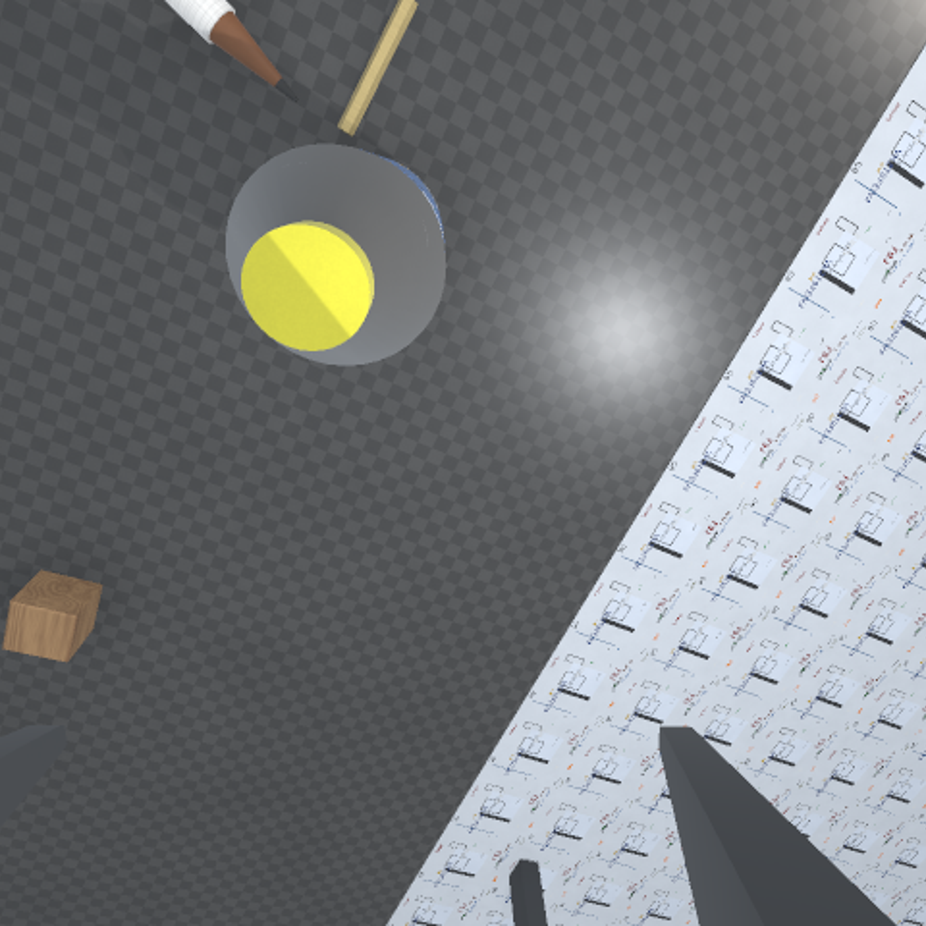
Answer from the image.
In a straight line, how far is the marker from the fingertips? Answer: 30.6 centimetres
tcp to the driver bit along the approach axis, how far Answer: 23.7 centimetres
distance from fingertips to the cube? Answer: 34.7 centimetres
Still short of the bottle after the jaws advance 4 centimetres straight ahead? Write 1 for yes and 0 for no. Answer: 1
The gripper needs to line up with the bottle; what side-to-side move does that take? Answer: left 2.2 centimetres
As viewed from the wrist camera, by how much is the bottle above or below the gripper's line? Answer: up 8.0 centimetres
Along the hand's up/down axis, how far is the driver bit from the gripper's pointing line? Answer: up 18.4 centimetres
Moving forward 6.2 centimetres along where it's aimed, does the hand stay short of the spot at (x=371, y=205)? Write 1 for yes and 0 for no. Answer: 1
